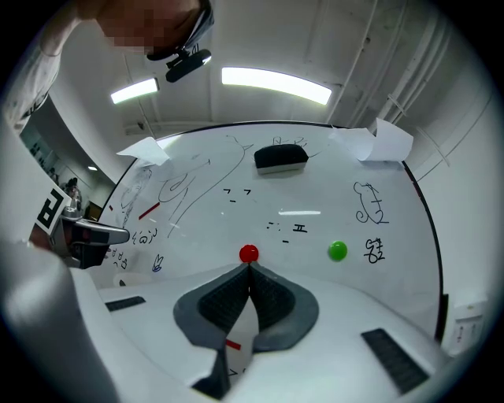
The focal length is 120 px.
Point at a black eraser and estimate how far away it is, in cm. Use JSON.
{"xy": [280, 157], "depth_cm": 24.1}
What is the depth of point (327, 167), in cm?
24.9
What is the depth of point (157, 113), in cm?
199.2
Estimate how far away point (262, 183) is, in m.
0.249
